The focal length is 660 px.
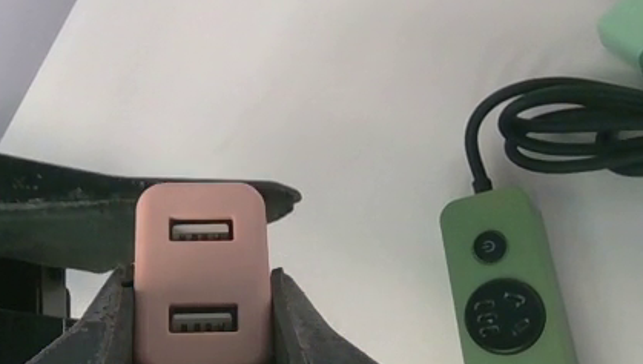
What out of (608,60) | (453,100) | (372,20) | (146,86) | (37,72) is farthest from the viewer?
(37,72)

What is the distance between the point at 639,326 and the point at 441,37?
0.688ft

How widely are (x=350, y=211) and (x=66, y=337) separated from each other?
338 millimetres

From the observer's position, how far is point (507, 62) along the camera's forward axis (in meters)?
0.417

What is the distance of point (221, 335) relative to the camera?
0.384 ft

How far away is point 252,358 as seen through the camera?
117mm

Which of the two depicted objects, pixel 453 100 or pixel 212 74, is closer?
pixel 453 100

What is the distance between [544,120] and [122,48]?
407 millimetres

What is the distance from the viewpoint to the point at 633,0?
0.367 m

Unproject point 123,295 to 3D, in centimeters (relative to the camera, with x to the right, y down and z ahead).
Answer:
(-3.7, 2.1, 11.9)

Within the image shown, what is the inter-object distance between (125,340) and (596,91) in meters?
0.298

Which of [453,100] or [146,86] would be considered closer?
[453,100]

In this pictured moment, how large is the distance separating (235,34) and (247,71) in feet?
0.140

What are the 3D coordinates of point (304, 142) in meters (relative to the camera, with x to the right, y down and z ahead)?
(-0.014, -0.028, 0.467)

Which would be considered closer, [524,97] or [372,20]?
[524,97]

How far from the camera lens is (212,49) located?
1.809 ft

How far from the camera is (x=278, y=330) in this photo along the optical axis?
0.358 feet

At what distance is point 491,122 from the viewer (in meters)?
0.405

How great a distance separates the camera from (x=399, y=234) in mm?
406

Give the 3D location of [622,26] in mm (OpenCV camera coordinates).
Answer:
(149, -78, 364)

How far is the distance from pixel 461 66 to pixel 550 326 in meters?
0.177

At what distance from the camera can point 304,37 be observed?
0.505 m

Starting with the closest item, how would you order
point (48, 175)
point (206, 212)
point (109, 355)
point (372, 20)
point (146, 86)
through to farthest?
1. point (109, 355)
2. point (206, 212)
3. point (48, 175)
4. point (372, 20)
5. point (146, 86)
